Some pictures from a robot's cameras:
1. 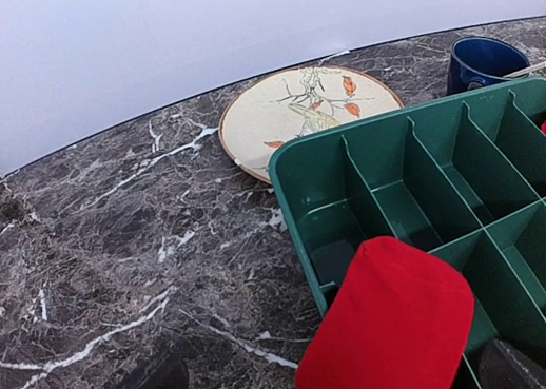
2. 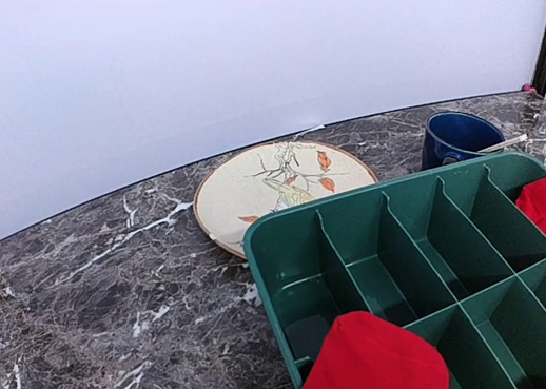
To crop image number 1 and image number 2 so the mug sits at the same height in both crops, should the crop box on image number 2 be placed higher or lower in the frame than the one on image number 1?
lower
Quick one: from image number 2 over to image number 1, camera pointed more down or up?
down
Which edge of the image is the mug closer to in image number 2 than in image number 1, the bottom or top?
bottom
